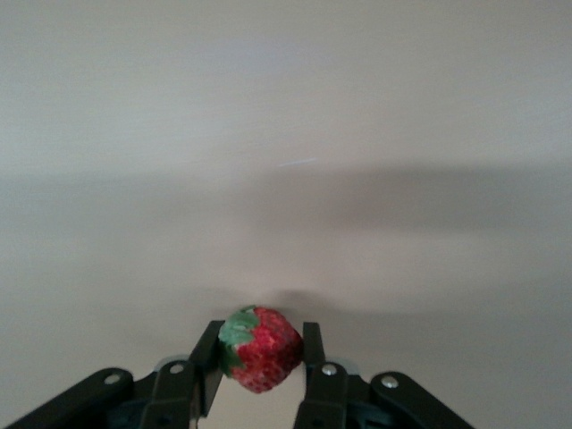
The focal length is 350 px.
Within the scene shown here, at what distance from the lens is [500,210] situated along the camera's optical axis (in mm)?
150

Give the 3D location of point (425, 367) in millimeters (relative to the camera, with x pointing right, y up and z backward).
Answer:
(67, -74, -167)

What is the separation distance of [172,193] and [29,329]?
4.68 inches

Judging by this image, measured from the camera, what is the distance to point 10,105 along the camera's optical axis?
170 mm

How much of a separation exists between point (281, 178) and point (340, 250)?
0.143 ft

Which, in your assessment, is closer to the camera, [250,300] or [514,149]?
[514,149]

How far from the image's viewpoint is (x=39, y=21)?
160 millimetres

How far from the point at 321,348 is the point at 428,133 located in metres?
0.100

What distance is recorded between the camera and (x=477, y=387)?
6.53 inches

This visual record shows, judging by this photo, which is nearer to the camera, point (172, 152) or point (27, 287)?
point (172, 152)

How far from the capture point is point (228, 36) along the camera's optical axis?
15.1 centimetres

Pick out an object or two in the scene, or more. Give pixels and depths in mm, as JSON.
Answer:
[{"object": "strawberry", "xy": [259, 349], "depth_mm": 136}]

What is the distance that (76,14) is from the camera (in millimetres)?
158

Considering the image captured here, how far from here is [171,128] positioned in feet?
0.531

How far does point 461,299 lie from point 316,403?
9.8 cm

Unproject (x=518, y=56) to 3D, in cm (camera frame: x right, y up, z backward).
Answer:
(9.3, 6.4, -13.9)

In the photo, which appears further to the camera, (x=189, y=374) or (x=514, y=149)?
(x=514, y=149)

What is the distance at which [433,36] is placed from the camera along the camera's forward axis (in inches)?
5.56
